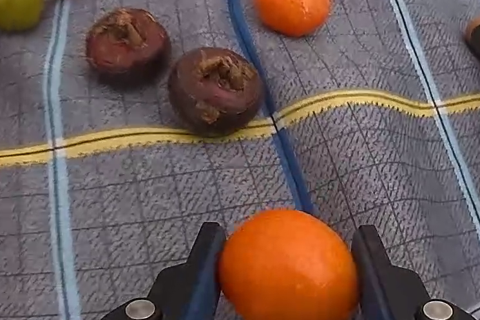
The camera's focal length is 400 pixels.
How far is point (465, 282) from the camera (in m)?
0.157
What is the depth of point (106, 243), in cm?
13.9
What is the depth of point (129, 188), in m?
0.151
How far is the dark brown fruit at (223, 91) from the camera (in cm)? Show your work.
Real size ≈ 3.9 cm
Edges: (169, 91), (263, 91)
Size in pixels = 263 - 169 = 94 px
Depth = focal length × real size / size in pixels = 400 × 3.9 / 94 = 16.6 cm
